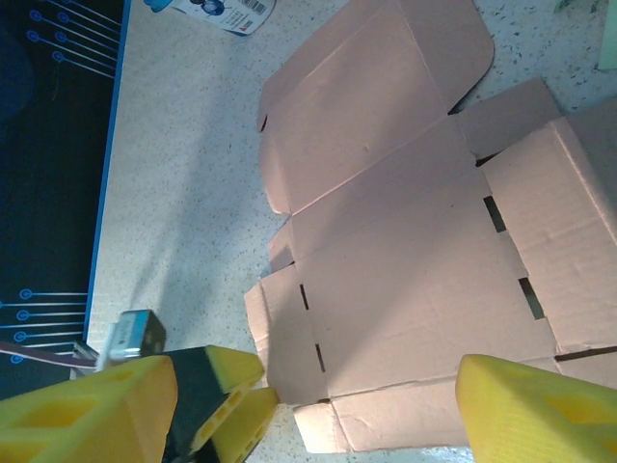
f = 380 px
How far are point <272, 80> and the box at pixel <415, 251> from each other?
[a] 130mm [b] 228mm
=> [b]
Who is nearer to the camera, point <272, 80> or point <474, 24>?
[a] point <474, 24> [b] point <272, 80>
=> [a]
Find the depth of point <386, 127>.
[a] 496mm [b] 266mm
=> [b]
Estimate the distance between the camera and the box at pixel <415, 251>.
[a] 167mm [b] 239mm
=> [b]
Work out how far point <74, 279> is from the camera's viewpoint.
[a] 1323mm [b] 707mm
=> [b]
How far back from the lens is point <548, 191>?
[a] 698mm [b] 100mm [c] 365mm [d] 191mm
=> [d]
